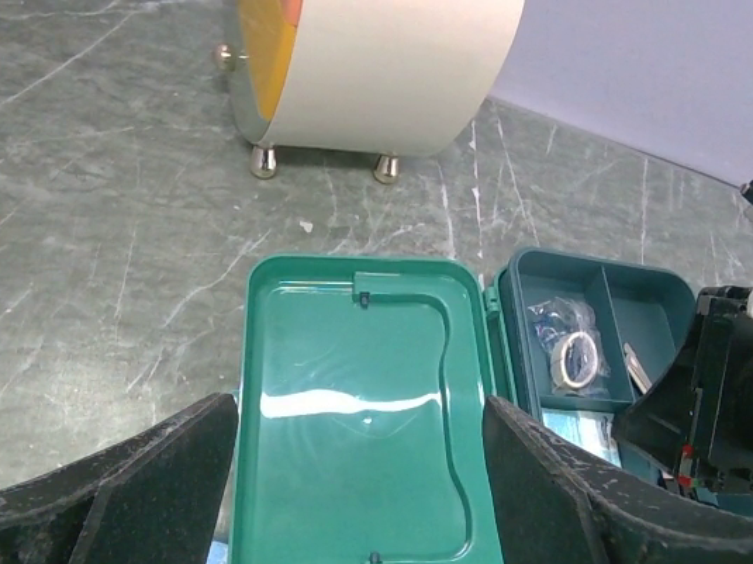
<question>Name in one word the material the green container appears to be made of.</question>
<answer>Plastic</answer>
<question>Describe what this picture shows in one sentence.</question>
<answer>An open green case with a compartment holding a roll of tape and other small items sits on a grey marble-patterned surface, with a pale rounded object on small metal feet behind it and dark gripper fingers in the foreground.</answer>
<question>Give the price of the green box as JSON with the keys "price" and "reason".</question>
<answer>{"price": null, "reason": "can't tell from the photo"}</answer>
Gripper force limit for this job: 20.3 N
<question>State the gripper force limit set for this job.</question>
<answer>20.3 N</answer>
<question>How far are the gripper fingertips from the lid at pixel [341, 353]? Report lengths in metres. Reply in plain English.</question>
<answer>It measures 0.218 m.</answer>
